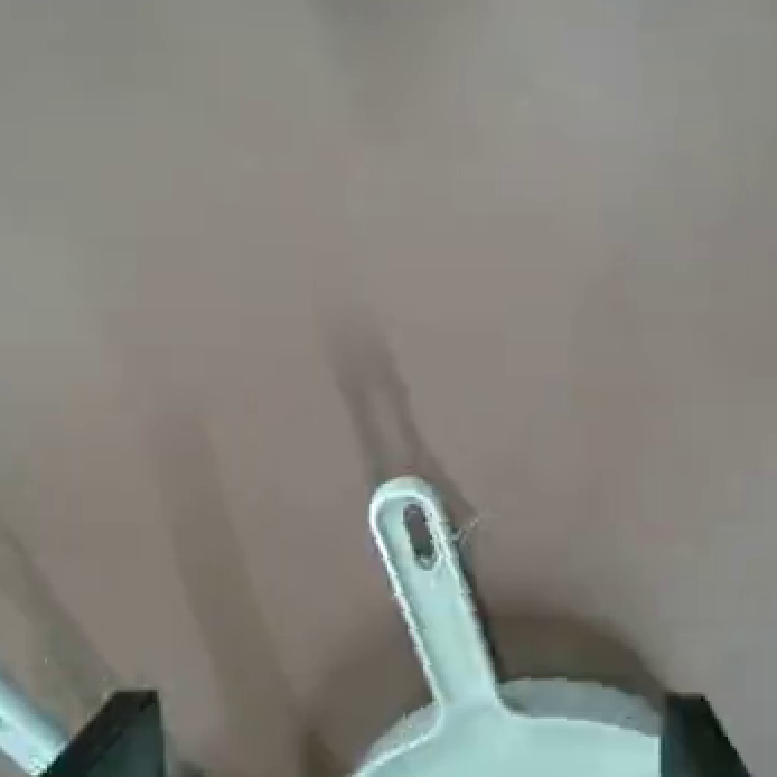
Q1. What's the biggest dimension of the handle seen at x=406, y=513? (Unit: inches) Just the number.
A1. 4.7

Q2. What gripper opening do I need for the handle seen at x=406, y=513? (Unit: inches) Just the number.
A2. 1.3

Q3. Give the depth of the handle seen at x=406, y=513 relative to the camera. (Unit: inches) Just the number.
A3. 17.0

